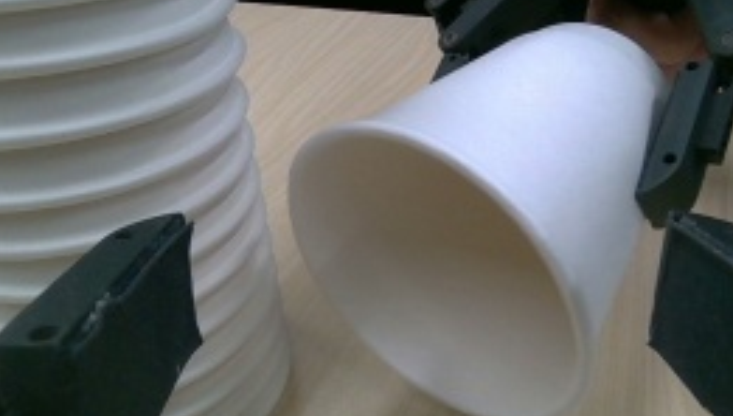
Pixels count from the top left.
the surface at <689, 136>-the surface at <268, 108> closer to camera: the surface at <689, 136>
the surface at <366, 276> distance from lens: 17.8 centimeters
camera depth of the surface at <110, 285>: 7.5 centimeters
